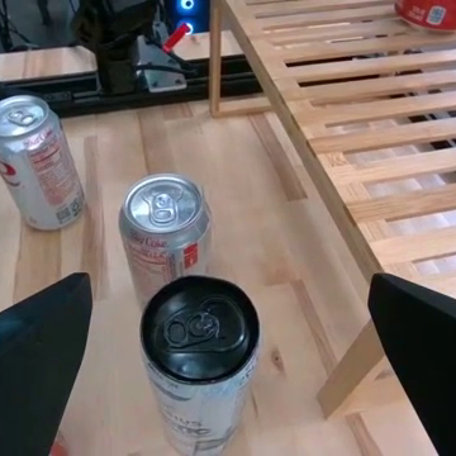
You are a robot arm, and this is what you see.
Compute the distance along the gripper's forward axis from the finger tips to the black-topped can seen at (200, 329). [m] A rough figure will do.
0.06m.

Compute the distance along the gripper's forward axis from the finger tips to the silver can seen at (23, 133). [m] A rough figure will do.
0.24m.

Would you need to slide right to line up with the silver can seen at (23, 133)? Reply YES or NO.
NO.

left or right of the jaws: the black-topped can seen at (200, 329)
Left.

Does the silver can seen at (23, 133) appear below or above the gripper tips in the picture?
Above.

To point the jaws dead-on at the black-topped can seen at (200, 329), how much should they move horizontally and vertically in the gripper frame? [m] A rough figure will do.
0.01m to the left / 0.05m down.

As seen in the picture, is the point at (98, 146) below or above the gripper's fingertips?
Above.

